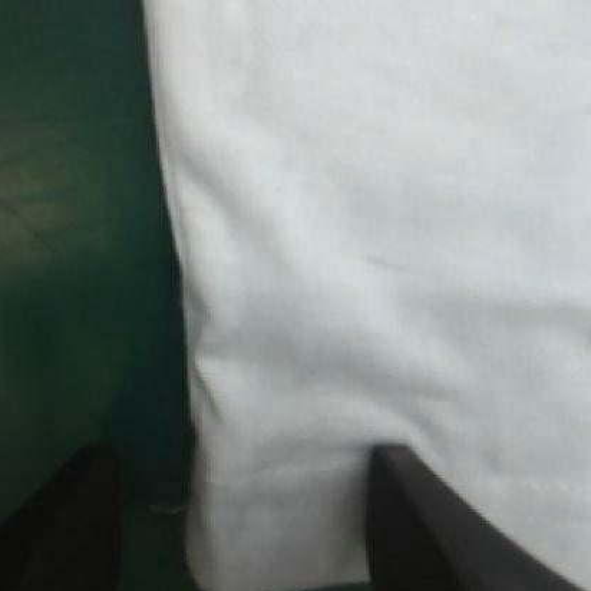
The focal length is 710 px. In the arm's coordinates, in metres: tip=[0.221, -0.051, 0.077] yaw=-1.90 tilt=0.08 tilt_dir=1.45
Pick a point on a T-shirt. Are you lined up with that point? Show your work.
T-shirt: pixel (264, 545)
Where the gripper would land: (252, 495)
Error right in the picture ≈ 0.002 m
Error up in the picture ≈ -0.011 m
Picture right, in the arm's axes = (cos(yaw), sin(yaw)) = (cos(-1.90), sin(-1.90)) = (-0.323, -0.946)
Picture up, in the arm's axes = (-sin(yaw), cos(yaw)) = (0.946, -0.323)
Move = error right × picture right + error up × picture up = 0.002 × (-0.323, -0.946) + (-0.011) × (0.946, -0.323) = (-0.011, 0.002) m
New position = tip + move = (0.221, -0.051) + (-0.011, 0.002) = (0.210, -0.049) m
Distance to move = √((-0.011)² + 0.002²) = 0.011 m
Lined up (within 0.02 m)? 0.011 < 0.02, so yes
